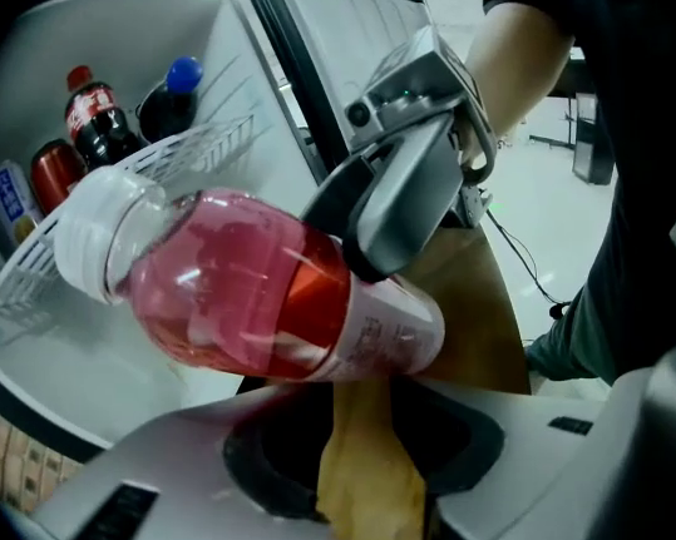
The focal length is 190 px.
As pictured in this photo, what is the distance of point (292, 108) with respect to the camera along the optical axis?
0.810ft

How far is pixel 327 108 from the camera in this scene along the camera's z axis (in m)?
0.227

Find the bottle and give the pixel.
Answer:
[247, 291]

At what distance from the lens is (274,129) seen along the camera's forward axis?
0.255 metres

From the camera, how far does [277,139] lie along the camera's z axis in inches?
10.48

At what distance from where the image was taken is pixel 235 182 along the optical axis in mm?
332

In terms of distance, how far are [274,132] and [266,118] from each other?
0.081ft

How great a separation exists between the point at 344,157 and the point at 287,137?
0.095m

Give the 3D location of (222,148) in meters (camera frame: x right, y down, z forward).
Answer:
(-0.211, -0.220, 0.289)

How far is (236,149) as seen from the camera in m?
0.286

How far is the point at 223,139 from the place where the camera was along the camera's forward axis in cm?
27.5

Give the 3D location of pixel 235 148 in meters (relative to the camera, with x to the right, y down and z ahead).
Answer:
(-0.183, -0.213, 0.285)

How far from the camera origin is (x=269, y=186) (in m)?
0.325
